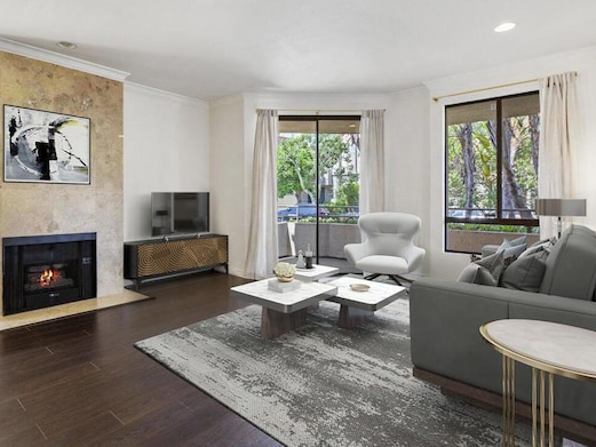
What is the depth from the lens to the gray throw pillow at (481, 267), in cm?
219.1
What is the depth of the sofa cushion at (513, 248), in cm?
271.3
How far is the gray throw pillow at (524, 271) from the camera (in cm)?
205.9
